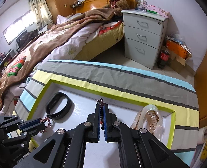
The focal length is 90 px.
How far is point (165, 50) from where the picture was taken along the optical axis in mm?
671

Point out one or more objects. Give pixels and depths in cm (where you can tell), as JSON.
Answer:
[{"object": "sparkly pink-brown bracelet", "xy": [46, 121]}, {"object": "rose-gold clip", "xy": [149, 120]}, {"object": "cola bottle", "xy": [163, 58], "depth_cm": 69.4}, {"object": "bed", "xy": [53, 38], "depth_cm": 68.0}, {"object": "black wristband", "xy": [58, 107], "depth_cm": 16.9}]

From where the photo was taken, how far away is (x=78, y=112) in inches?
6.21

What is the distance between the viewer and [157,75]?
0.602 feet

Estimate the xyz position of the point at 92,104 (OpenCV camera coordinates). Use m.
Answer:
(-0.021, 0.041, 0.164)

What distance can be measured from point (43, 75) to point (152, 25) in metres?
0.811

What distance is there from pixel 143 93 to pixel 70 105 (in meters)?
0.154

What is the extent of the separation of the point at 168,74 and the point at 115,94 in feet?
3.056

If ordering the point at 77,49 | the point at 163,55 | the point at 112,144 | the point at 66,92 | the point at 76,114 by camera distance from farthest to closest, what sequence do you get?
the point at 163,55
the point at 77,49
the point at 66,92
the point at 76,114
the point at 112,144

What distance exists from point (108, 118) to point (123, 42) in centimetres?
100.7

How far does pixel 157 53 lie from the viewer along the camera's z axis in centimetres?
67.2

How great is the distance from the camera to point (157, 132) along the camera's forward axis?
0.088 m

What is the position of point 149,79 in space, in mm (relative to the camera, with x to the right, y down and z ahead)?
(108, -12, 181)

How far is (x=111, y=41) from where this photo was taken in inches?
29.20

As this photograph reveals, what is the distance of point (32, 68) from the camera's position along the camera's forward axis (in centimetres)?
40.4

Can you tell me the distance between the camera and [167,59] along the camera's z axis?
68.3 cm

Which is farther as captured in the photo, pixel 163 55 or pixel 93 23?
pixel 163 55

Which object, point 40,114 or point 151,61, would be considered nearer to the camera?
point 40,114
